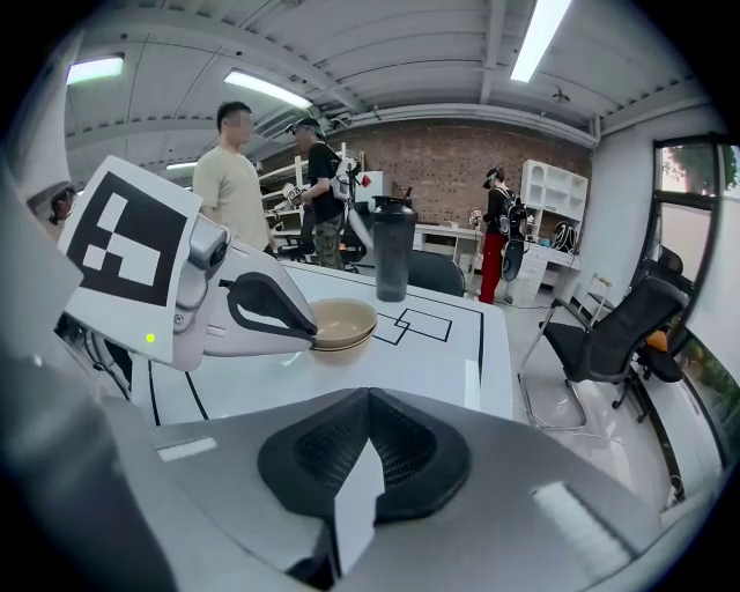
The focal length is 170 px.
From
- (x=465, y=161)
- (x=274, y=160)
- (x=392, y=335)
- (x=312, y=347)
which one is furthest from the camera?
(x=274, y=160)

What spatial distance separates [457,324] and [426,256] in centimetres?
53.2

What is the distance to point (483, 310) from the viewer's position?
0.340 meters

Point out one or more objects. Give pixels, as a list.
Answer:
- office chair [600,337]

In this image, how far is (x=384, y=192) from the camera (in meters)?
2.357

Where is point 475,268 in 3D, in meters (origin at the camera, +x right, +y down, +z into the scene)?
(1.768, -0.533, 2.645)

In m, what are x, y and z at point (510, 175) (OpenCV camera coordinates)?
(2.075, -1.858, 1.834)

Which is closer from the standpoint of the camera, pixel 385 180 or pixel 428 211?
pixel 385 180

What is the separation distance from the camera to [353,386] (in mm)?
205

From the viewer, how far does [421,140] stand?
2123 mm

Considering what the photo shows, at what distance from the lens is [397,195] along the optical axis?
2.712m

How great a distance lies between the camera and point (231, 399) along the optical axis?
0.172 meters

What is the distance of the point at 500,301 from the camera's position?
199.4 cm

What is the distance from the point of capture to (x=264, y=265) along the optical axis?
0.139m

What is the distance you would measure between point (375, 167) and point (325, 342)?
3.401 m

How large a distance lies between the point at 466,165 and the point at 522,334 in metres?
2.470

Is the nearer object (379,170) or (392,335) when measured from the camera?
(392,335)

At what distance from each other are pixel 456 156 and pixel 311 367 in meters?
3.236
